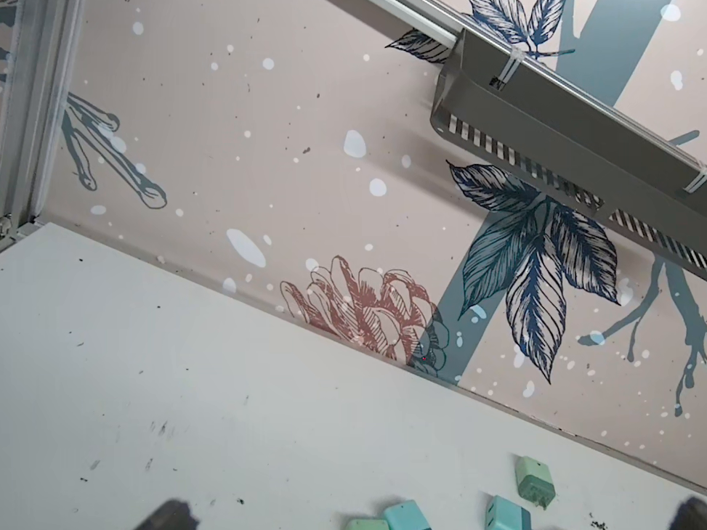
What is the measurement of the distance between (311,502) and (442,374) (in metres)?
0.332

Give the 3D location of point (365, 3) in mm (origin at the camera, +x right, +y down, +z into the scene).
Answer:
(18, -284, 562)

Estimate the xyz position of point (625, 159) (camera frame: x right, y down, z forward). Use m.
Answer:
(0.331, -0.120, 0.547)

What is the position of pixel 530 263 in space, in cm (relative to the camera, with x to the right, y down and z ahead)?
(25.9, -0.2, 68.2)

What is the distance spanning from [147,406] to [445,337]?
407mm

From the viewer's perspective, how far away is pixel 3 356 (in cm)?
49.7

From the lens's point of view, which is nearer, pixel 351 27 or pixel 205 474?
pixel 205 474

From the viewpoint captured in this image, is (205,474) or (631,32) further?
(631,32)

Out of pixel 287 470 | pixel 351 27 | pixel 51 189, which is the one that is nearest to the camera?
pixel 287 470

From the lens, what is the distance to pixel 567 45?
0.554m

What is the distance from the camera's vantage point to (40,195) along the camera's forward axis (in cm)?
69.3

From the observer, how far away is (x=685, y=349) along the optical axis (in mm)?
712

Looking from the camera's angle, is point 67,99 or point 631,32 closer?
point 631,32

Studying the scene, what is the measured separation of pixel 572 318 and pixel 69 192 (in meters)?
0.714

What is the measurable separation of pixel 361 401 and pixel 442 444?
11.6cm

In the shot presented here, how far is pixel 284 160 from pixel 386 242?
170 millimetres

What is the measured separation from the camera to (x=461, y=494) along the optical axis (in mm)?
574

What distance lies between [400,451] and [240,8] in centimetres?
51.7

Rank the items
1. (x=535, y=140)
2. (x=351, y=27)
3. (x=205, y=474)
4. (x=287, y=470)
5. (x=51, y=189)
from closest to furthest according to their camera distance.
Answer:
1. (x=535, y=140)
2. (x=205, y=474)
3. (x=287, y=470)
4. (x=351, y=27)
5. (x=51, y=189)

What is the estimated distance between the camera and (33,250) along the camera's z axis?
616 mm

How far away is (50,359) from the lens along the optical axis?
20.21 inches

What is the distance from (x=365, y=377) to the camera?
0.669 meters

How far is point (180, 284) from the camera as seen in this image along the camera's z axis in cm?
66.7
